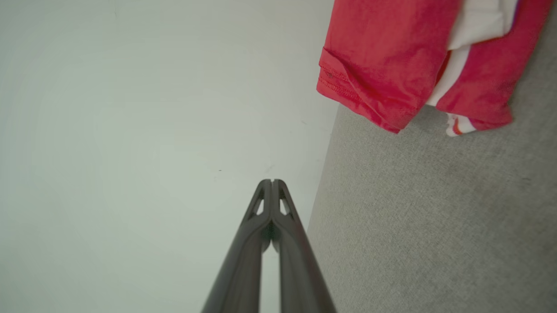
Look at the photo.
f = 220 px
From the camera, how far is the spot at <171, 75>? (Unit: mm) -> ~362 millimetres
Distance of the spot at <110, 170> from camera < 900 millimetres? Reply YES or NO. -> YES
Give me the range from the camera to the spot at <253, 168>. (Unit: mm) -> ~426 millimetres
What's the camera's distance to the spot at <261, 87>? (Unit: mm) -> ~384 millimetres
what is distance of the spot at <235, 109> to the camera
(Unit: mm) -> ~388 millimetres
